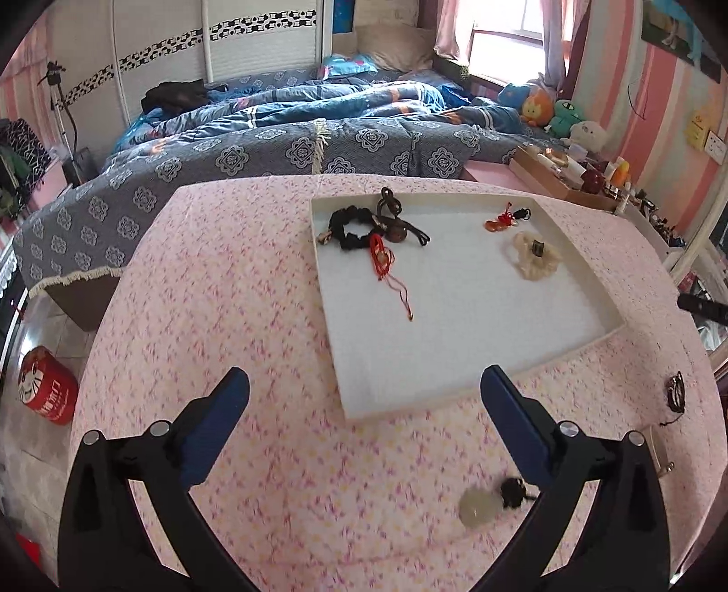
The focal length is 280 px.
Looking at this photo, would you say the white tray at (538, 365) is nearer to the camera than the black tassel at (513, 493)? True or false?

false

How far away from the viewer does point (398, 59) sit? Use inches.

66.7

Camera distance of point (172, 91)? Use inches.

50.6

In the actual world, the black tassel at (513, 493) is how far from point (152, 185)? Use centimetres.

87.6

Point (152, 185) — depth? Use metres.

0.541

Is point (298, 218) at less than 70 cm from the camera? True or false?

true

